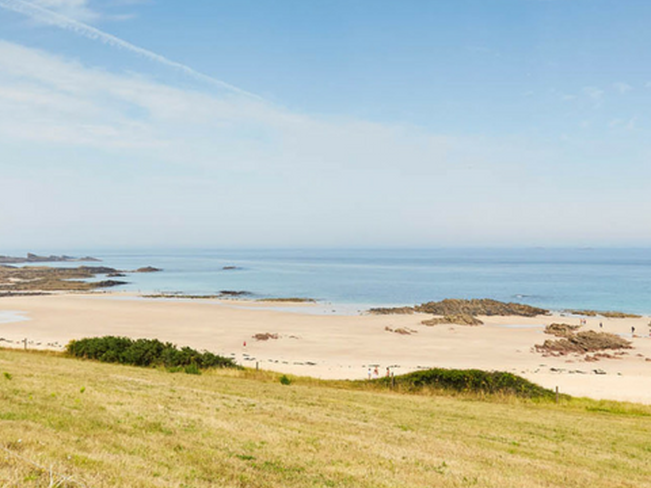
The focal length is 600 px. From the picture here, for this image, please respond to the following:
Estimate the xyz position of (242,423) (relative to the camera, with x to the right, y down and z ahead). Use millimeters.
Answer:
(-2480, 5332, 17812)

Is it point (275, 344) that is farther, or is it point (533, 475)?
point (275, 344)

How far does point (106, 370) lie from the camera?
95.0 ft

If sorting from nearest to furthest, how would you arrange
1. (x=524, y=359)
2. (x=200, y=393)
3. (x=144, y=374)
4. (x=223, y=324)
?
(x=200, y=393) → (x=144, y=374) → (x=524, y=359) → (x=223, y=324)

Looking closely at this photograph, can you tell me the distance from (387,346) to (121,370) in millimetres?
37312

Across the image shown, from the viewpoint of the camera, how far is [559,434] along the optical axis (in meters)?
23.0

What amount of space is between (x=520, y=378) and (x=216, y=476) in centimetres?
2974

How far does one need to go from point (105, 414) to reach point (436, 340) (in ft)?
178

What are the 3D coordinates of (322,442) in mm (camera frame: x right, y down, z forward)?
(-117, 5440, 16495)

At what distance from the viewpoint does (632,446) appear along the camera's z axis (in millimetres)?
21882

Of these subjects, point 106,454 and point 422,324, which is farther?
point 422,324

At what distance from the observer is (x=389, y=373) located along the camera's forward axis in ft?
140

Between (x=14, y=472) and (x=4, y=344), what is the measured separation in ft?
152

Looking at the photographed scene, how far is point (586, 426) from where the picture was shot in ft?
84.9

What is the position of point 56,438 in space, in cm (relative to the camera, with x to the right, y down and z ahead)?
(-586, 426, 1308)

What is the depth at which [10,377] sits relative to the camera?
2052 centimetres

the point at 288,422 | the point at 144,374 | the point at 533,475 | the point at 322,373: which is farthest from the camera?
the point at 322,373

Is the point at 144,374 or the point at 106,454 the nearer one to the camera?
the point at 106,454

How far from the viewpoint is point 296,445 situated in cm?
1579

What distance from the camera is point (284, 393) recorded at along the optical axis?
27.3 metres

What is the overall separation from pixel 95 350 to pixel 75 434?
24527mm

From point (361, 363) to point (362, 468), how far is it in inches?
1521

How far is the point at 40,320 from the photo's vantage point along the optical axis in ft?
245
